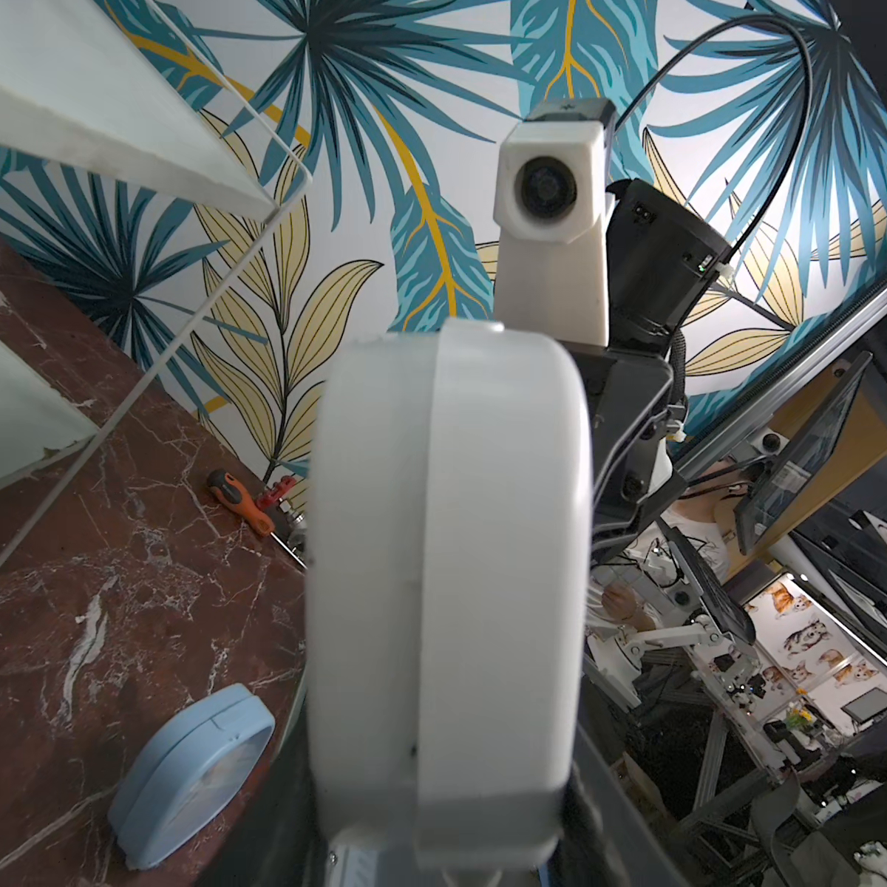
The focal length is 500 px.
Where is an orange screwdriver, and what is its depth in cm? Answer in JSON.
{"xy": [241, 503], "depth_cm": 62.7}
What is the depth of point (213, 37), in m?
0.63
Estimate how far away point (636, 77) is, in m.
0.63
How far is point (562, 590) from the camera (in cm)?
6.5
